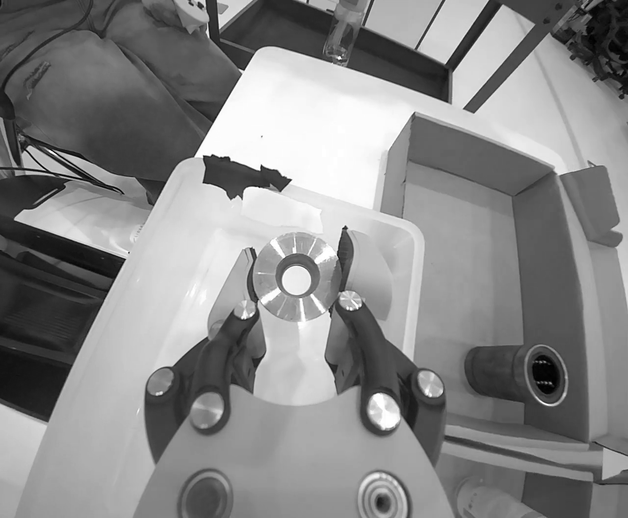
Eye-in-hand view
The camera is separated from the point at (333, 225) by 206 millimetres.
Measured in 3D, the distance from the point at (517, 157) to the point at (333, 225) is 281 millimetres.
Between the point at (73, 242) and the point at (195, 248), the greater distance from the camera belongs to the point at (73, 242).
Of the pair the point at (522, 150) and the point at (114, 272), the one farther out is the point at (114, 272).
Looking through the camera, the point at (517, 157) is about 283 millimetres away.
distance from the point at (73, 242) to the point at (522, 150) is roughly 866 millimetres
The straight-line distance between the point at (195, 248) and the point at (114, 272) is 433 millimetres.
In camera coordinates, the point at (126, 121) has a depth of 369 millimetres.
